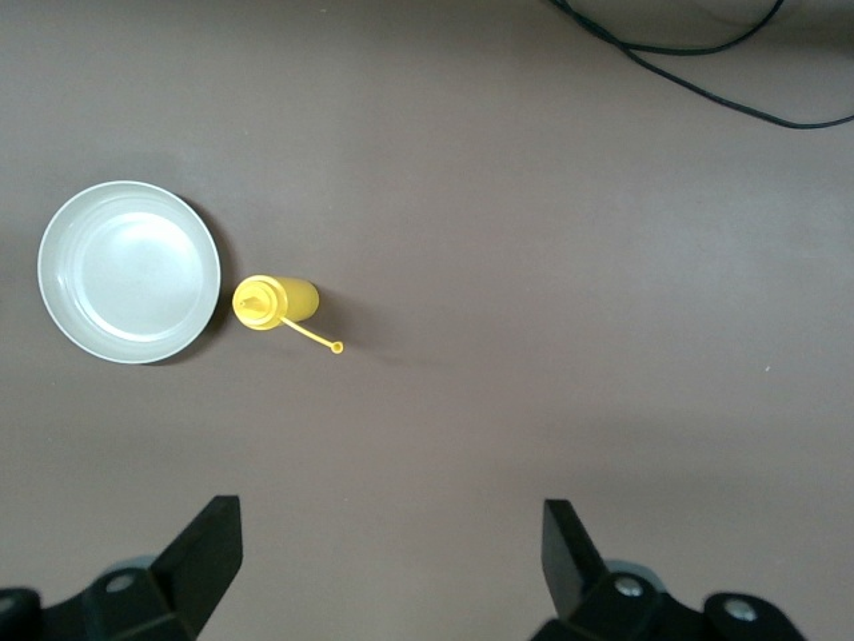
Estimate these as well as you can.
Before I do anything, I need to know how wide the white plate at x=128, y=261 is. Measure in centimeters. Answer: 20 centimeters.
